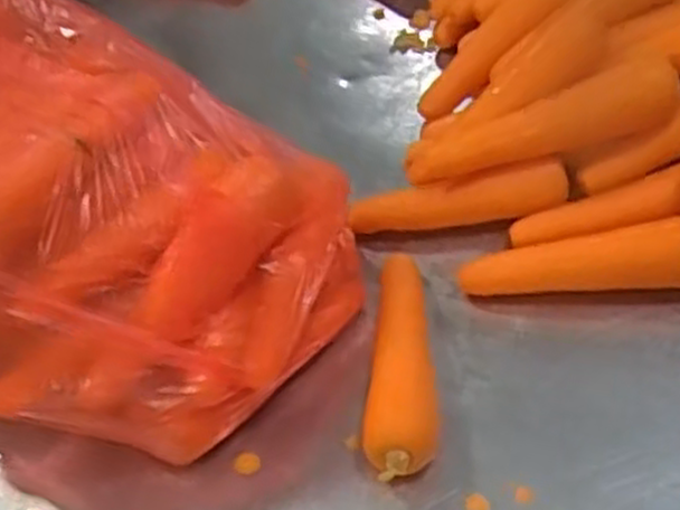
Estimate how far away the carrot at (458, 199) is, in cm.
67.7
